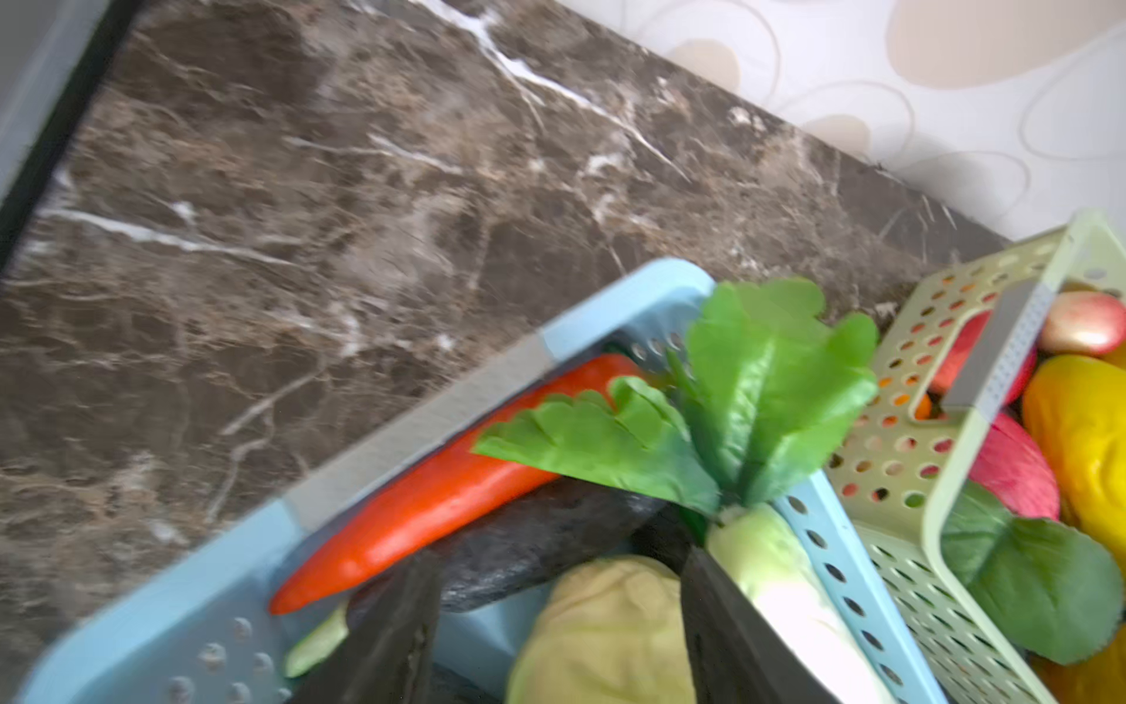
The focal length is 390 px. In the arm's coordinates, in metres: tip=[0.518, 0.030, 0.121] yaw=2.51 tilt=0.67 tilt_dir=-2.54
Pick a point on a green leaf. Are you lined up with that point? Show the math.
Green leaf: pixel (1022, 555)
Going straight down, the gripper lands at: (508, 512)
Offset right in the image ≈ 0.213 m
Offset up in the image ≈ -0.019 m
Image right, in the arm's axes = (cos(yaw), sin(yaw)) = (cos(2.51), sin(2.51)) = (-0.807, 0.590)
Image up, in the arm's axes = (-sin(yaw), cos(yaw)) = (-0.590, -0.807)
Move = offset right * image right + offset up * image up = 0.213 * (-0.807, 0.590) + (-0.019) * (-0.590, -0.807) = (-0.161, 0.141) m
Goal = tip + move = (0.518, 0.030) + (-0.161, 0.141) = (0.357, 0.171) m
Length of the move = sqrt((-0.161)^2 + 0.141^2) = 0.214 m
Lined up (within 0.02 m)? 0.214 >= 0.02, so no
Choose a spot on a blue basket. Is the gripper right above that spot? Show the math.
Blue basket: pixel (182, 617)
Going straight down, the gripper lands at: (508, 512)
Offset right in the image ≈ -0.087 m
Offset up in the image ≈ -0.009 m
Image right, in the arm's axes = (cos(yaw), sin(yaw)) = (cos(2.51), sin(2.51)) = (-0.807, 0.590)
Image up, in the arm's axes = (-sin(yaw), cos(yaw)) = (-0.590, -0.807)
Move = offset right * image right + offset up * image up = -0.087 * (-0.807, 0.590) + (-0.009) * (-0.590, -0.807) = (0.076, -0.044) m
Goal = tip + move = (0.518, 0.030) + (0.076, -0.044) = (0.594, -0.014) m
Length of the move = sqrt(0.076^2 + (-0.044)^2) = 0.088 m
Lined up (within 0.02 m)? 0.088 >= 0.02, so no
